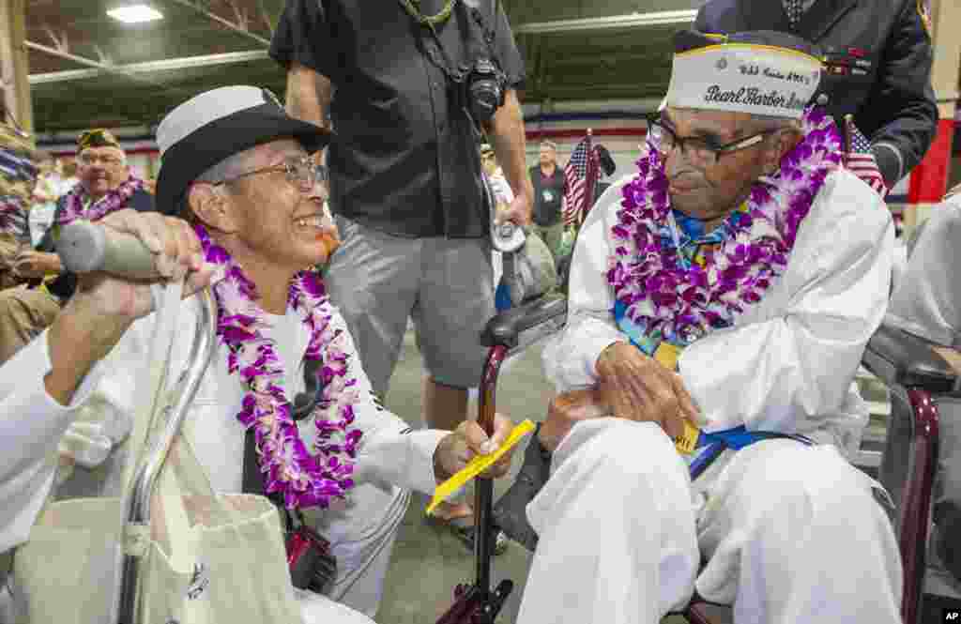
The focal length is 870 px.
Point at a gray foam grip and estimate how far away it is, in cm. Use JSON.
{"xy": [104, 251], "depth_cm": 86.7}
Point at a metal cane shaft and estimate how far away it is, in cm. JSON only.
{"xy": [157, 461], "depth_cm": 92.4}
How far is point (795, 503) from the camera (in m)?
1.27
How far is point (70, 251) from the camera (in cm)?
84.7
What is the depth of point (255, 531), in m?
1.03
